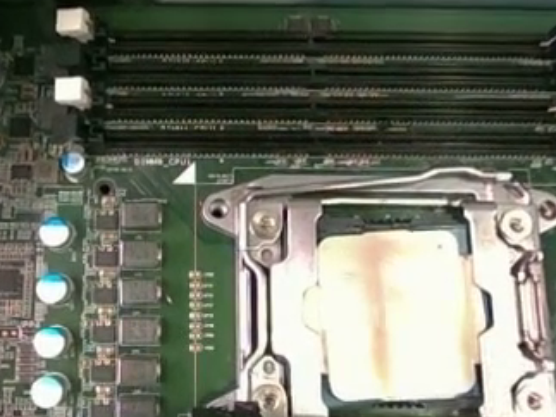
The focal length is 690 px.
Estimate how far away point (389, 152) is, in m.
0.196
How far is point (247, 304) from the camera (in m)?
0.183
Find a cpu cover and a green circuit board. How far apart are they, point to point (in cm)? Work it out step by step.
Cpu cover: at (288, 285), depth ≈ 18.2 cm
Green circuit board: at (160, 319), depth ≈ 18.4 cm
Difference across the image ≈ 3.5 cm
Depth difference = 18.4 − 18.2 = 0.2 cm
Straight-line distance = √(difference across the image² + depth difference²) = √(3.5² + 0.2²) = 3.5 cm
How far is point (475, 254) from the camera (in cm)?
18.4
